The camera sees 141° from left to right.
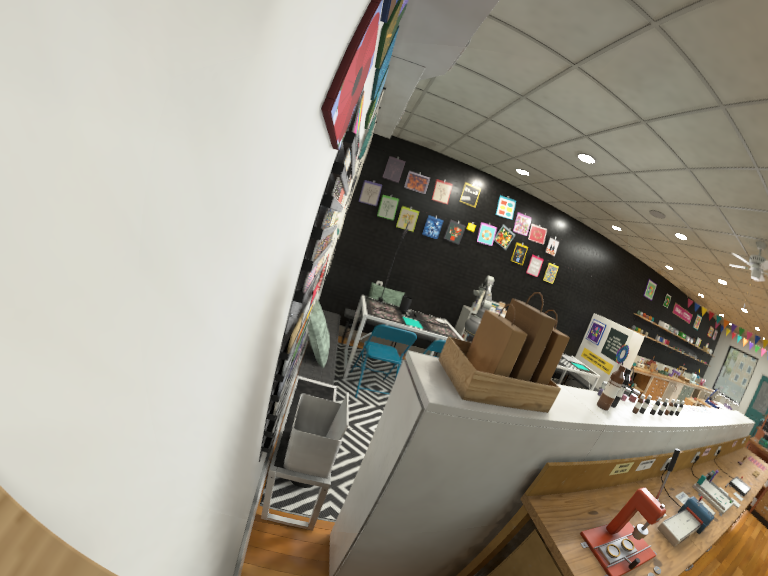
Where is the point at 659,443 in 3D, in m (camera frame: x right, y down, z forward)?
(1.459, 0.823, 1.048)

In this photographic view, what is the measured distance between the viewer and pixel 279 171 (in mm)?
397

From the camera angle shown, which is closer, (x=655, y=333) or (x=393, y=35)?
(x=393, y=35)

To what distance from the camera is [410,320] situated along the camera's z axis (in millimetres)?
3328

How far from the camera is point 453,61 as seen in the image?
1333 millimetres

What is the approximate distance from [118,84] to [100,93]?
0.011 metres

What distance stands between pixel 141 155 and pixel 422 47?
1.696 metres

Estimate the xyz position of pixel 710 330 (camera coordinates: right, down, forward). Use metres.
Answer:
(9.424, 1.227, 5.414)

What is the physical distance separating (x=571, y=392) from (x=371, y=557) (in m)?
1.139

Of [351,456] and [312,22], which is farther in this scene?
[351,456]

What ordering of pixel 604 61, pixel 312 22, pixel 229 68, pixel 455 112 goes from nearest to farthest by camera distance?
1. pixel 229 68
2. pixel 312 22
3. pixel 604 61
4. pixel 455 112

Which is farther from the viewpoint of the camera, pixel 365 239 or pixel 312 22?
pixel 365 239

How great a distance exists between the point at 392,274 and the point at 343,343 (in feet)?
3.700

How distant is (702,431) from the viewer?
115.1 centimetres

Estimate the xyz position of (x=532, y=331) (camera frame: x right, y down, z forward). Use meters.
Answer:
(0.471, 0.138, 0.909)

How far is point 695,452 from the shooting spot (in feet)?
3.685

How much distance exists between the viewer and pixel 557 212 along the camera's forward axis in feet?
13.811

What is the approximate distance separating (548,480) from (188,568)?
3.688 ft

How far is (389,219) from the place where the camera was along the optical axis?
4009 millimetres

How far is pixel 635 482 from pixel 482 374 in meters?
1.274

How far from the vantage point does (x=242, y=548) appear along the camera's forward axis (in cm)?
92.9

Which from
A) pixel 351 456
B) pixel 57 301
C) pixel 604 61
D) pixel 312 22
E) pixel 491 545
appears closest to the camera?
pixel 57 301

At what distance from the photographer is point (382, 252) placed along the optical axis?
13.443 feet
